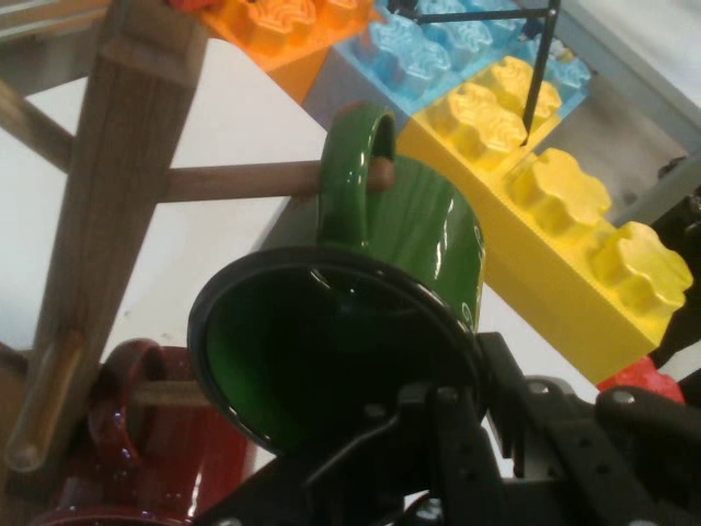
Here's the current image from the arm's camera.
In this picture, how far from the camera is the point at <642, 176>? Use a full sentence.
From where the picture was taken, the point at <642, 176> is about 2.399 meters away.
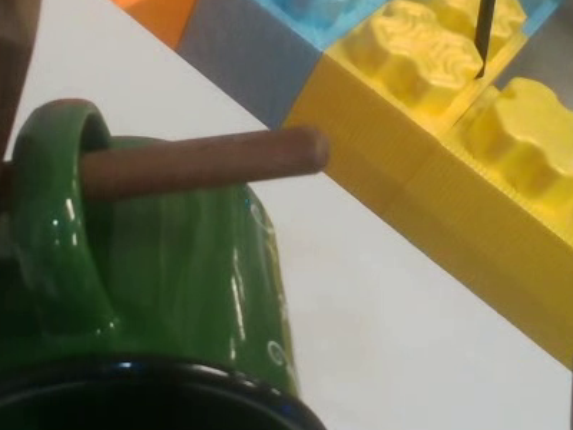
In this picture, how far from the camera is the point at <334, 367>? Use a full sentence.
From where the picture was taken, the point at <334, 367> is about 0.524 meters away.
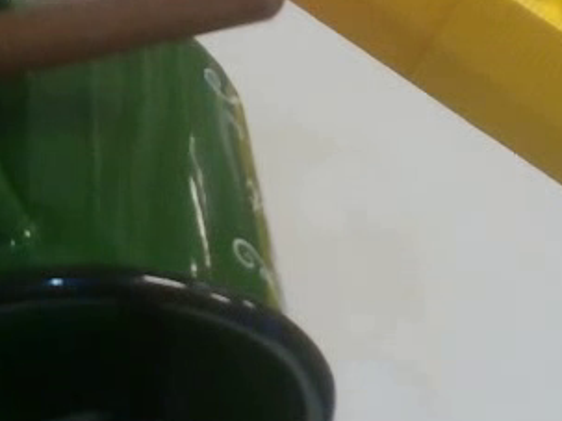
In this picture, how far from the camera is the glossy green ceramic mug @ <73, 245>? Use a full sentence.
From where the picture was taken, the glossy green ceramic mug @ <73, 245> is about 0.167 meters away.
